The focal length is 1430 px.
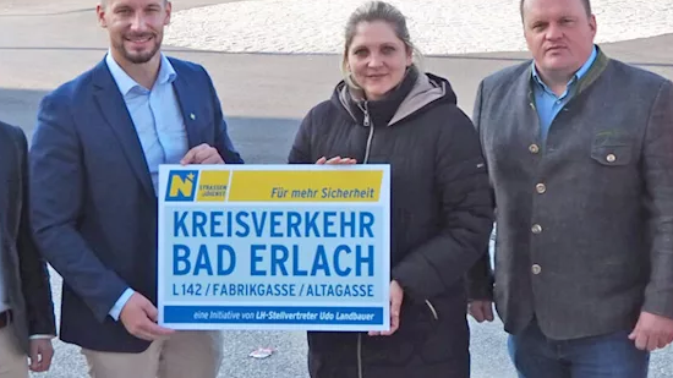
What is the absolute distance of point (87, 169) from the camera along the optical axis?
450 cm

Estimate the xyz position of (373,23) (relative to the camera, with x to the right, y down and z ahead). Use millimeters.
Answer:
(115, -510, 4384)

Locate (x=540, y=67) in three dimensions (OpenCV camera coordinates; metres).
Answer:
(0.64, -0.38, 4.43)

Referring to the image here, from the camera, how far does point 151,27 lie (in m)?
4.53

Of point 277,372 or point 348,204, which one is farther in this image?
point 277,372

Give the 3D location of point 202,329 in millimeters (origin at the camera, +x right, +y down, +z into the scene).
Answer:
(-432, 452, 4637)

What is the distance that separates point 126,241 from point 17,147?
18.7 inches

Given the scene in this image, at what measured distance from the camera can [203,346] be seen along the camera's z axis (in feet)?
15.6

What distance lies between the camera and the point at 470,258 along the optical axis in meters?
4.41

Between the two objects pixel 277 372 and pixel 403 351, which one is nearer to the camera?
pixel 403 351

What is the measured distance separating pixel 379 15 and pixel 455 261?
2.61 ft

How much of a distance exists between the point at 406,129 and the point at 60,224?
1.11m

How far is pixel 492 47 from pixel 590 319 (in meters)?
13.2

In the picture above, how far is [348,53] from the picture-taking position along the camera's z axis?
444cm

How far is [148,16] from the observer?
452 cm

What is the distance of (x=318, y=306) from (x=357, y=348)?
21cm

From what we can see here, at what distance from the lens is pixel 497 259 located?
4.66m

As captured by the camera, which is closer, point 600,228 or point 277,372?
point 600,228

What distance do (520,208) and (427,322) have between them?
460 mm

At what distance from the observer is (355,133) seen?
14.7 ft

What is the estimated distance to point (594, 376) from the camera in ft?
14.5
